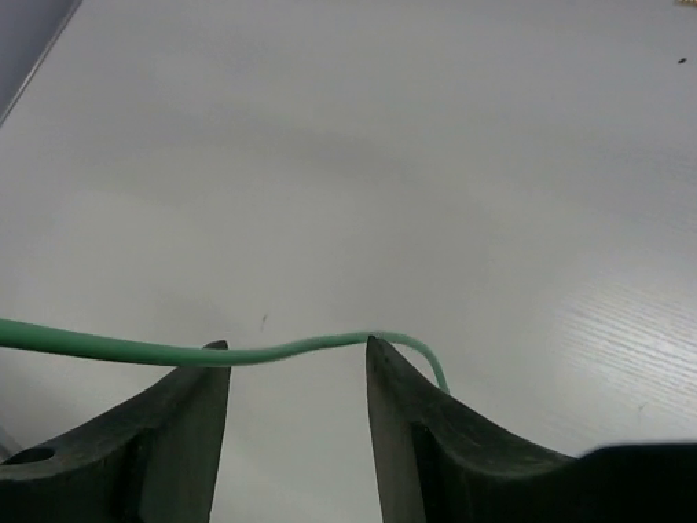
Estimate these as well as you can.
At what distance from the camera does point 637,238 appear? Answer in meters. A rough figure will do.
approx. 0.34m
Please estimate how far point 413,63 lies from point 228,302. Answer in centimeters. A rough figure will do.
approx. 24cm
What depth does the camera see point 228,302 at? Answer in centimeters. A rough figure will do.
approx. 42cm
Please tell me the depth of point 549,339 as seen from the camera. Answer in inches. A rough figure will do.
approx. 13in
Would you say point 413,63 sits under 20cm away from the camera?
no
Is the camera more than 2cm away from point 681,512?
yes
